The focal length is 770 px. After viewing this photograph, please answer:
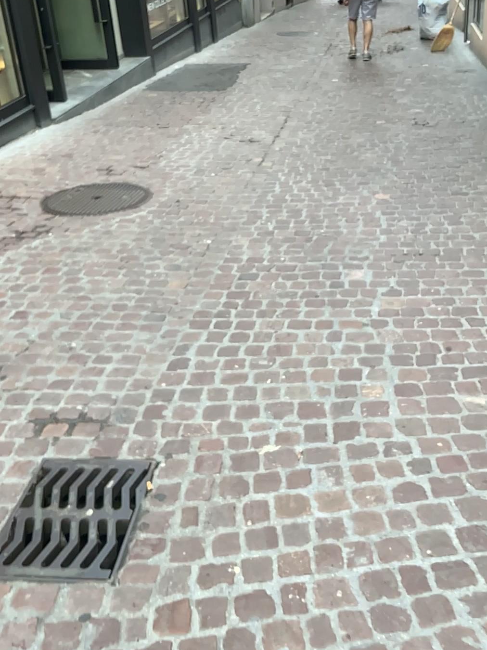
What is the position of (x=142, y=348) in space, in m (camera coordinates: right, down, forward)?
(-0.43, 0.10, 3.29)

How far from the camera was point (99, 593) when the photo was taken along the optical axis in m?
2.10

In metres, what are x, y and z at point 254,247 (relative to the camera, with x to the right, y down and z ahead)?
(0.06, -0.43, 4.27)

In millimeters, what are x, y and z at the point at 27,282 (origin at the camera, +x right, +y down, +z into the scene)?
(-1105, -216, 3976)

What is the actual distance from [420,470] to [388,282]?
4.74 feet

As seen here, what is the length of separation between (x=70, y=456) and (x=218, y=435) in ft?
1.65

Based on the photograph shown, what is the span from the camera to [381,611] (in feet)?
6.34

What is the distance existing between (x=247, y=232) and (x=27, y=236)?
131 cm

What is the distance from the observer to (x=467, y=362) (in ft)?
9.68

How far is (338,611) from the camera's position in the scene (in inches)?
76.7

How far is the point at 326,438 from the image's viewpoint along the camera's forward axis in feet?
8.56

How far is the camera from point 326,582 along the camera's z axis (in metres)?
2.04

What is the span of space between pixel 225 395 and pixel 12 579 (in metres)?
1.03

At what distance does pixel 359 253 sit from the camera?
4.05 meters

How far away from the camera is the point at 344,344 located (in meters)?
3.18

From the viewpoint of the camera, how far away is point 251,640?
1.90 m

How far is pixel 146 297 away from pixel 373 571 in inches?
79.9
